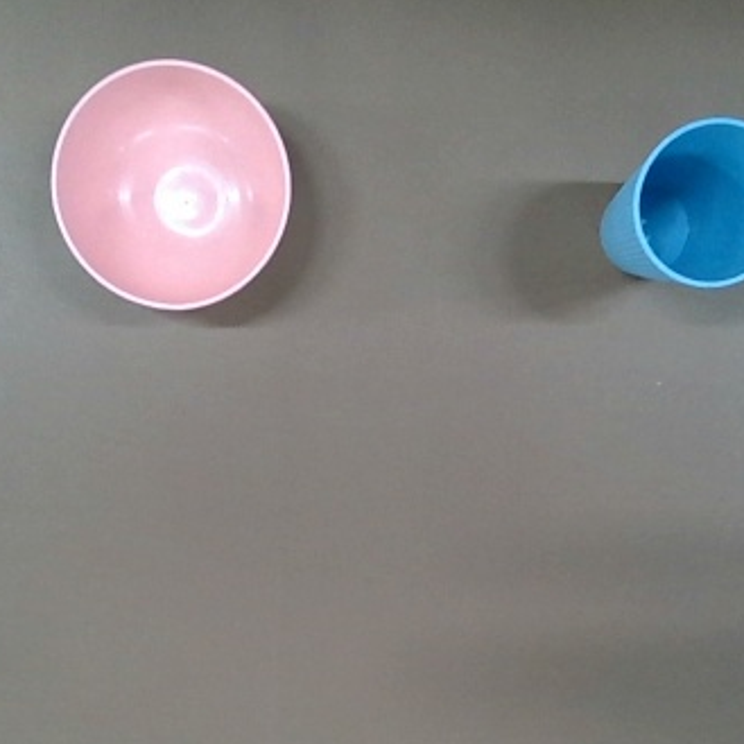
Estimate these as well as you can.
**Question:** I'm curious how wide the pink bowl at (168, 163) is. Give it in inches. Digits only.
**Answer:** 5.3

